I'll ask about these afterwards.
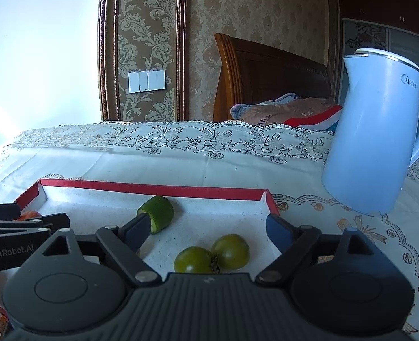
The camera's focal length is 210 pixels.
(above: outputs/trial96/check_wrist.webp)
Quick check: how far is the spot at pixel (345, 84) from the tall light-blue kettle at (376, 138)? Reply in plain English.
Close to 339.5 cm.
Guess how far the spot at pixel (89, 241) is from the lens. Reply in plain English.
Approximately 7.6 cm.
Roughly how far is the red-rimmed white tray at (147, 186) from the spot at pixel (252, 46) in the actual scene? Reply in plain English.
Looks like 125.6 cm.
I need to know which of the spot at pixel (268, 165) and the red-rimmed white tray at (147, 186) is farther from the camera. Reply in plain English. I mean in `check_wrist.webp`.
The spot at pixel (268, 165) is the farther one.
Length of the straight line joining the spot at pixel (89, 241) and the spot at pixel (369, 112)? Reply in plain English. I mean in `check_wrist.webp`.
It comes to 31.9 cm.
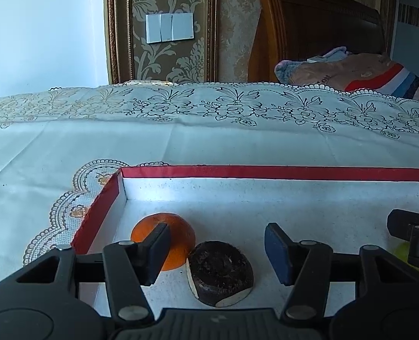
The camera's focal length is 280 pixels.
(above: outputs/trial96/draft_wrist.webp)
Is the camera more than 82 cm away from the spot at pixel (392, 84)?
yes
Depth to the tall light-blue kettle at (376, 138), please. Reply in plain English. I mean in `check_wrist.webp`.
The tall light-blue kettle at (376, 138) sits about 21.6 cm away.
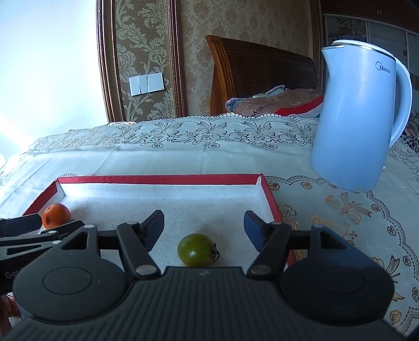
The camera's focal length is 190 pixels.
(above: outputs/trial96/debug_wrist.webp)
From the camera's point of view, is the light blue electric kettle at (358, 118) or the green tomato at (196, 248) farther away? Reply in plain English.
That's the light blue electric kettle.
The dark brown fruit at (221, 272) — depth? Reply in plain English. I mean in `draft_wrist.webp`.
16.4 cm or so.
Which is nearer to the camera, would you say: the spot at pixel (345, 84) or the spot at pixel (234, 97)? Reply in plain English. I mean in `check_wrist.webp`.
The nearer one is the spot at pixel (234, 97).
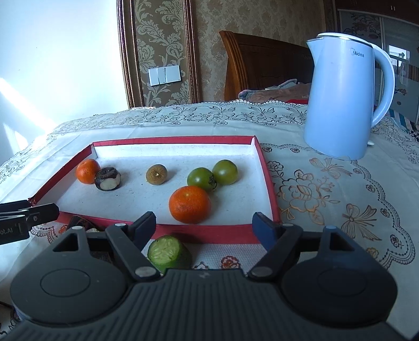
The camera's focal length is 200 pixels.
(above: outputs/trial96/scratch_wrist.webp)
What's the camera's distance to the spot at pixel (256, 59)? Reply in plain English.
That's 117.5 cm.
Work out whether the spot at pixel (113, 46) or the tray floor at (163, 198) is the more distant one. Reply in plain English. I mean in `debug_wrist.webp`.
That's the spot at pixel (113, 46).
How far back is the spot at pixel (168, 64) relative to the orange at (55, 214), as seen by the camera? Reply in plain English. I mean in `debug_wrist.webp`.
Looks like 69.6 cm.
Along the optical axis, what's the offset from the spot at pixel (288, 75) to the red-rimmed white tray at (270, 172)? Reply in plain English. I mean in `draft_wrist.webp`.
That's about -79.9 cm.
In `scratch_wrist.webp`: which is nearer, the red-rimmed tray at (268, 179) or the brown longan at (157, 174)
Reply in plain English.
The red-rimmed tray is the nearer one.
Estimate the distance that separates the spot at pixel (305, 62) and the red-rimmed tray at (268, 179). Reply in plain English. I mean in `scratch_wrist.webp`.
Just about 194.2 cm.
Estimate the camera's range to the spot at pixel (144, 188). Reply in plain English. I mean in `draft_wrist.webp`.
Roughly 24.6 cm.
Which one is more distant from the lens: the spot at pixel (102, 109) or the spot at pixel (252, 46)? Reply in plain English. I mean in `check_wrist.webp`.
The spot at pixel (252, 46) is further away.
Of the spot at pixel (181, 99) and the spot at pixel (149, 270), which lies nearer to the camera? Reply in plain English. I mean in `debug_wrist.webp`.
The spot at pixel (149, 270), I think.
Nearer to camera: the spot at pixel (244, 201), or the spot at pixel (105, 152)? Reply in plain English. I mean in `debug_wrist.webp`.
The spot at pixel (244, 201) is closer.
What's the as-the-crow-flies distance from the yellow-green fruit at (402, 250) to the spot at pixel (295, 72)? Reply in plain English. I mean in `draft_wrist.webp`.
96.0 cm
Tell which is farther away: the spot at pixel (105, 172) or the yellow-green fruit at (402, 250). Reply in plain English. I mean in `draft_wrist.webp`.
The spot at pixel (105, 172) sits farther back.
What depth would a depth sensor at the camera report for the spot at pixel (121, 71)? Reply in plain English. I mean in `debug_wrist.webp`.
Approximately 74.5 cm.
